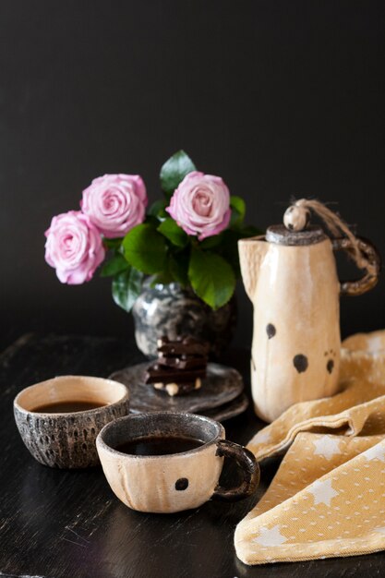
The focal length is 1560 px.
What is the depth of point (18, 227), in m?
2.190
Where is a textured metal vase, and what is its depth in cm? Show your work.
Location: (180, 318)
Opposite edges: (133, 311), (234, 325)
Size in pixels = sqrt((234 - 133)**2 + (325 - 311)**2) = 102 px
Actual size ~ 11.0 cm
Distance = focal length * actual size / size in pixels = 1560 * 11.0 / 102 = 168.2 cm
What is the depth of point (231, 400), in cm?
158.6
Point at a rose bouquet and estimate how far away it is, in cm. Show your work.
Location: (152, 234)
Opposite edges: (47, 239), (256, 230)
Size in pixels = sqrt((256 - 47)**2 + (239 - 230)**2) = 209 px
Actual size ~ 21.8 cm
Distance = focal length * actual size / size in pixels = 1560 * 21.8 / 209 = 162.7 cm
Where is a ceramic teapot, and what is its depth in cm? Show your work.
Location: (296, 312)
Opposite edges: (276, 417), (307, 227)
Size in pixels = sqrt((307 - 276)**2 + (417 - 227)**2) = 193 px
Actual size ~ 19.0 cm
Distance = focal length * actual size / size in pixels = 1560 * 19.0 / 193 = 153.6 cm
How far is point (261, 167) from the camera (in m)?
2.059
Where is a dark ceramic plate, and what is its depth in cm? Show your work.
Location: (193, 402)
Opposite edges: (110, 378), (246, 400)
Size in pixels = sqrt((246 - 110)**2 + (400 - 378)**2) = 138 px
Actual size ~ 14.0 cm
Distance = focal length * actual size / size in pixels = 1560 * 14.0 / 138 = 158.3 cm
